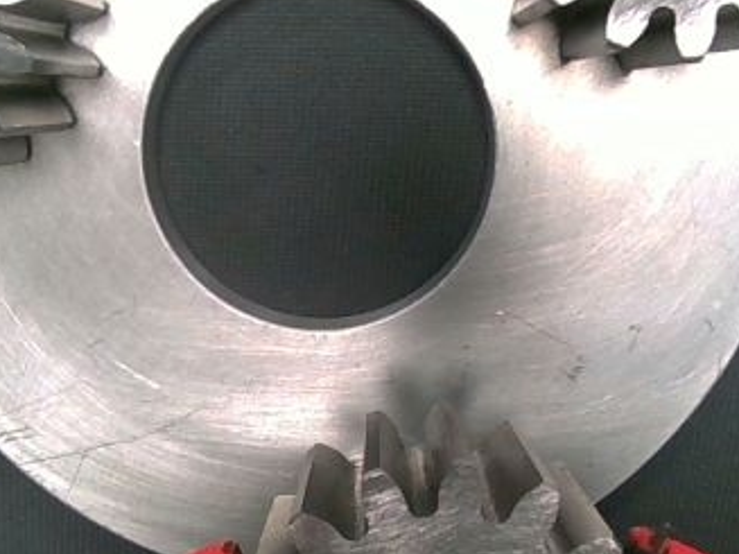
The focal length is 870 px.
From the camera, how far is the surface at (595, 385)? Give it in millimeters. Close to 132 millimeters.
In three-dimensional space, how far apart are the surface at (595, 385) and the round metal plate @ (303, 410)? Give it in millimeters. 45 millimeters or so.
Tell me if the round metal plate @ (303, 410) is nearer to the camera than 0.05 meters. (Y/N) N.
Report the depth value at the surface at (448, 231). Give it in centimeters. I'd estimate 13.2 centimeters.
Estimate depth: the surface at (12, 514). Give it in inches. The camera is 5.7 inches from the surface at (12, 514).
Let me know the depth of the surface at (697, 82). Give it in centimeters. I'd say 12.2 centimeters.
